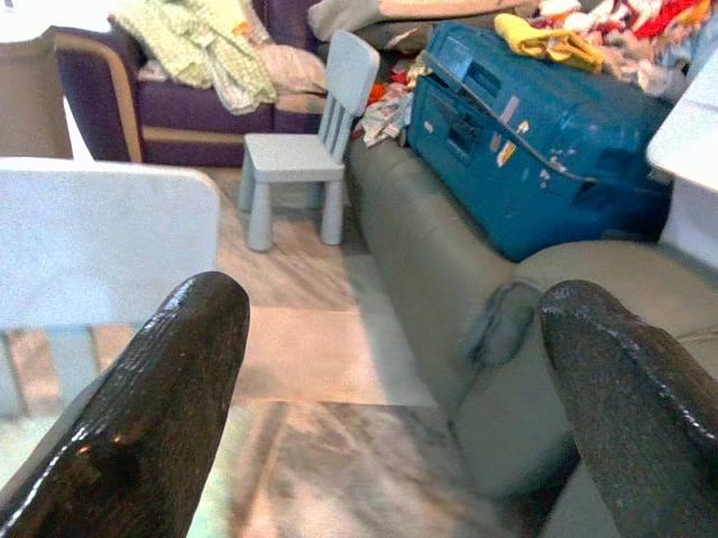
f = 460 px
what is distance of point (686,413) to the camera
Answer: 60 mm or so.
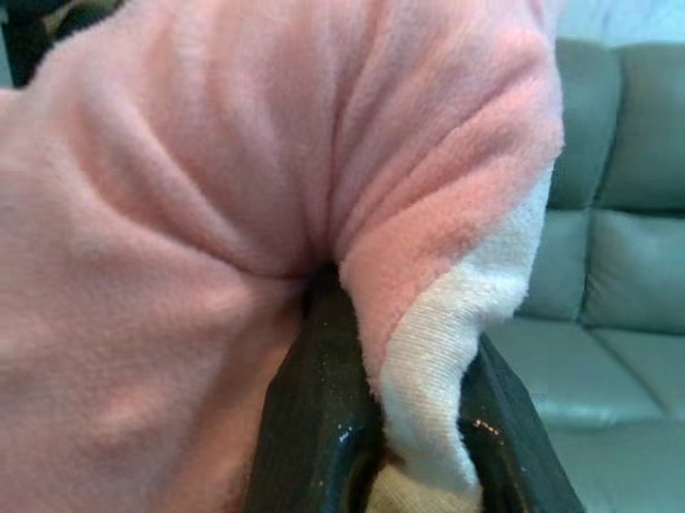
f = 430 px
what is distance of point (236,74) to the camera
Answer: 71 mm or so.
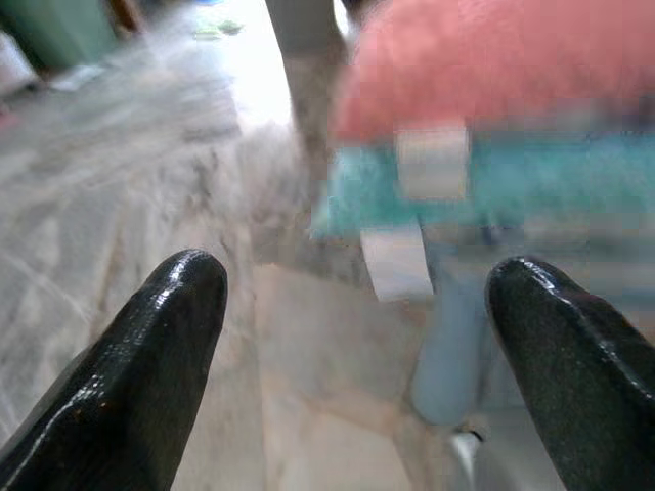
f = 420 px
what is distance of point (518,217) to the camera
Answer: 312 mm or so.
